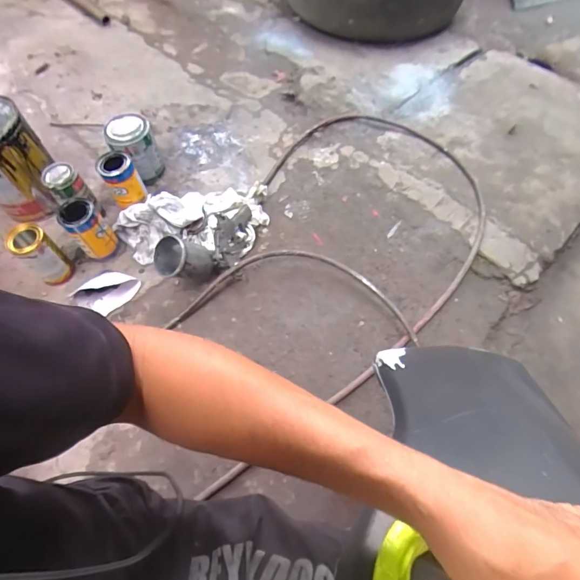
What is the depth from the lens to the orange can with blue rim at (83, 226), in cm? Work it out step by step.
Edge pixels: (67, 202), (109, 257)
Real size parallel to the image plane: about 14.4 cm
Apparent size = sqrt((109 - 67)^2 + (257 - 202)^2) = 69 px
Focal length: about 400 px
Depth = focal length * real size / apparent size = 400 * 14.4 / 69 = 83.5 cm
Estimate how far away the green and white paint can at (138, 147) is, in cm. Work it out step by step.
Edge pixels: (111, 118), (164, 171)
Real size parallel to the image plane: about 17.7 cm
Apparent size = sqrt((164 - 111)^2 + (171 - 118)^2) = 75 px
Depth = focal length * real size / apparent size = 400 * 17.7 / 75 = 94.4 cm
